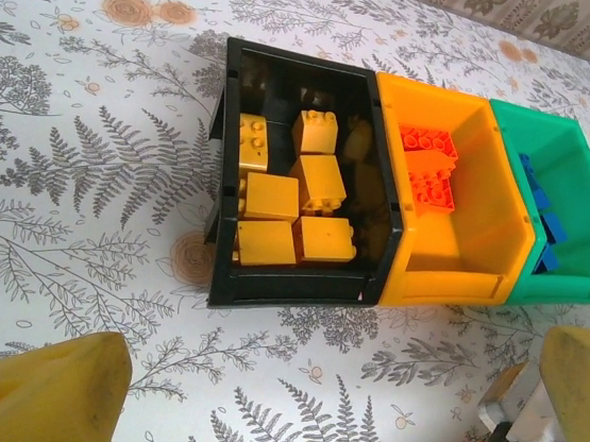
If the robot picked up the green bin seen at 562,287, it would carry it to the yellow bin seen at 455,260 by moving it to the left in the frame.
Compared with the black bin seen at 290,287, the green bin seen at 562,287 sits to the right in the photo.
